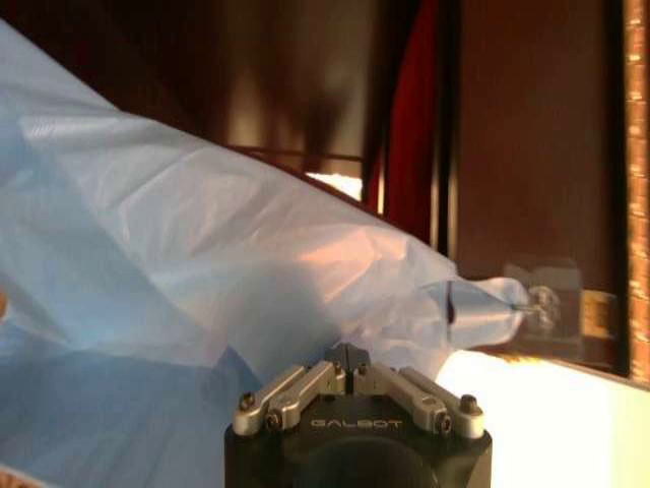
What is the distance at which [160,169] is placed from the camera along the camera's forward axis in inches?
8.27

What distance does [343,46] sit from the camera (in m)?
0.68

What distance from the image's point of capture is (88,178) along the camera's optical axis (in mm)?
205

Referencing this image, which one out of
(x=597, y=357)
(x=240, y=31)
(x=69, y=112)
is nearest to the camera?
(x=69, y=112)

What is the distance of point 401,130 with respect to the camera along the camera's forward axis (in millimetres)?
600

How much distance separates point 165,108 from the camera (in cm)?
92.2

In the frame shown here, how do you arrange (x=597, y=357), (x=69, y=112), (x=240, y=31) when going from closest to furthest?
(x=69, y=112) → (x=597, y=357) → (x=240, y=31)

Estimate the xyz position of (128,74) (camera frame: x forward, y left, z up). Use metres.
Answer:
(0.760, 0.467, 0.301)

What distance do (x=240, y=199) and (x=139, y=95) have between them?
0.77 m

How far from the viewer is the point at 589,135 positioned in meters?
0.27

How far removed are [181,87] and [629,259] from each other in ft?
3.11

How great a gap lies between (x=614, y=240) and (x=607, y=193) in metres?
0.03

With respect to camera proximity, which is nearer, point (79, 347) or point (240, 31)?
point (79, 347)

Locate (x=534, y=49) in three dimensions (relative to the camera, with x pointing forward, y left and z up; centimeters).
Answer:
(27.6, -17.2, 12.5)

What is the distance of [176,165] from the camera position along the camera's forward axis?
0.21m

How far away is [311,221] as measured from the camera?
0.22 m

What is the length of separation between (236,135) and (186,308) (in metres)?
0.97

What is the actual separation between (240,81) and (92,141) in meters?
0.68

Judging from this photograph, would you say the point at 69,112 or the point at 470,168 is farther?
the point at 470,168

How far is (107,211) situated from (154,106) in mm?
790

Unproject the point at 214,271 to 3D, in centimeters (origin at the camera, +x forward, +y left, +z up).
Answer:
(22.0, 7.7, -1.2)

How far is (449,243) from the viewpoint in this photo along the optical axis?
26.3 centimetres

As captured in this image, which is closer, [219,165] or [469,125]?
[219,165]
